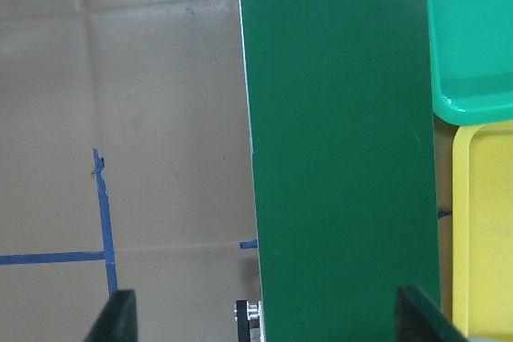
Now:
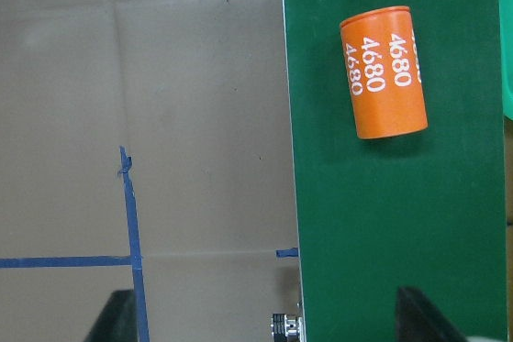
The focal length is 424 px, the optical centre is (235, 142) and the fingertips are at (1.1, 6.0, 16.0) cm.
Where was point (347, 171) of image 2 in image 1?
[301, 169]
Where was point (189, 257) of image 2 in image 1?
[159, 250]
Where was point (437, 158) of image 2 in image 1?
[379, 159]
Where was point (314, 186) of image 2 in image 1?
[271, 183]
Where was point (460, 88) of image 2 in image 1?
[397, 98]
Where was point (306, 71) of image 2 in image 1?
[263, 79]
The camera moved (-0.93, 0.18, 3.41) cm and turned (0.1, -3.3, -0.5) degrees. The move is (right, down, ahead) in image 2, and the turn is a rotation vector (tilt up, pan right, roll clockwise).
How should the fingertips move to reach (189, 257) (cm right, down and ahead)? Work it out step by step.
Same point in image 1: (159, 250)
Lens distortion: small
Without the rotation = (159, 250) rotated by (-0.1, 3.3, 0.5) degrees = (183, 249)
Shift in y = 249 - 257 = -8 px, too small to triangulate
Depth by eye ≈ 41.1 cm
Right of the camera = (x - centre x) * depth / focal length = (189 - 235) * 41.1 / 424 = -4.5 cm
Down from the camera = (y - centre y) * depth / focal length = (257 - 142) * 41.1 / 424 = 11.1 cm
Offset = (right, down, depth) - fingertips = (-4.5, 11.1, 41.1) - (1.1, 6.0, 16.0) = (-5.6, 5.1, 25.1) cm
If I closed now, would that point be between the fingertips? no
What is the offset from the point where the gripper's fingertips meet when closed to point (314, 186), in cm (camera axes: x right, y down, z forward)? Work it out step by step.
Same point in image 1: (271, 183)
Lens distortion: small
Without the rotation = (271, 183) rotated by (-0.1, 3.3, 0.5) degrees = (295, 184)
Shift in x = 295 - 314 = -19 px
Pixels from centre = 295 - 235 = 60 px
Depth = (focal length * move right - pixels from centre * move ahead) / shift = (424 * (-0.93) - 60 * 3.41) / (-19) = (-394.32 - 204.6) / (-19) = -598.92 / (-19) = 31.5 cm
Right of the camera = (x - centre x) * depth / focal length = (314 - 235) * 31.5 / 424 = 5.9 cm
Down from the camera = (y - centre y) * depth / focal length = (186 - 142) * 31.5 / 424 = 3.3 cm
Offset = (right, down, depth) - fingertips = (5.9, 3.3, 31.5) - (1.1, 6.0, 16.0) = (4.8, -2.7, 15.5) cm
If I closed now, would that point be between the fingertips? no
